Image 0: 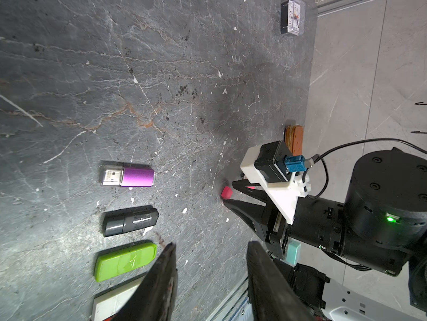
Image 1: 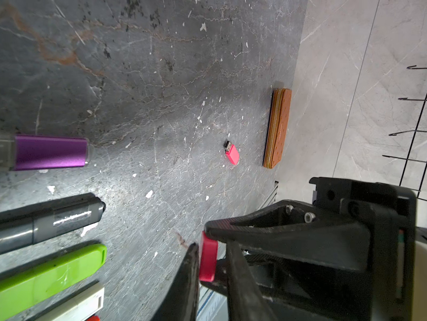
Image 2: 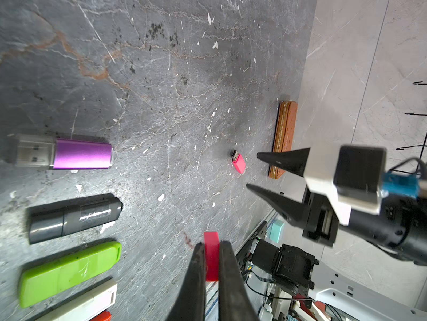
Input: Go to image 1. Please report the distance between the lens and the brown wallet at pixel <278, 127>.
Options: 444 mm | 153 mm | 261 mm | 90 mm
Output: 444 mm
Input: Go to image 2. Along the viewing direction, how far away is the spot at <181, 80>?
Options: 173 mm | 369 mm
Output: 173 mm
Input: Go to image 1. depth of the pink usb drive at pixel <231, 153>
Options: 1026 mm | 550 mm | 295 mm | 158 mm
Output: 295 mm
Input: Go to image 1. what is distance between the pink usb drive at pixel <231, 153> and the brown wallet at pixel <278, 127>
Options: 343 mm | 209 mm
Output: 209 mm
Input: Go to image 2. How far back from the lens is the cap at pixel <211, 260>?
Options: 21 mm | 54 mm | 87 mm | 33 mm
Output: 87 mm
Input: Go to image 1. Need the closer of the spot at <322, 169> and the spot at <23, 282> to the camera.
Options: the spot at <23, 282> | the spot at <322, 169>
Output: the spot at <23, 282>
